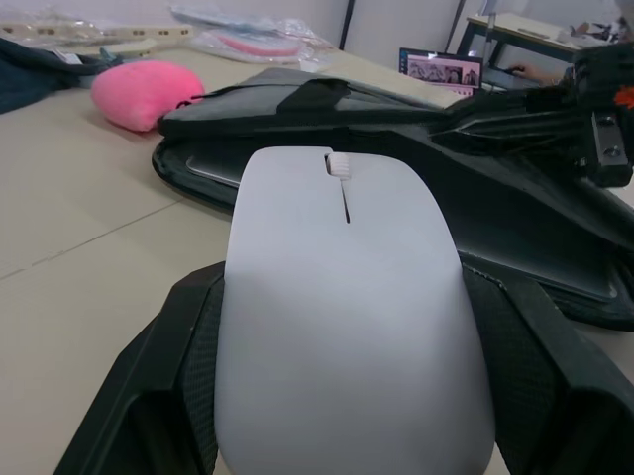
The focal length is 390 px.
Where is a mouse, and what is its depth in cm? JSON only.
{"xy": [351, 370], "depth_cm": 7.2}
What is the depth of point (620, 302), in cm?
22.5
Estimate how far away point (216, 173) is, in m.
0.28
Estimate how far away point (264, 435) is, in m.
0.07
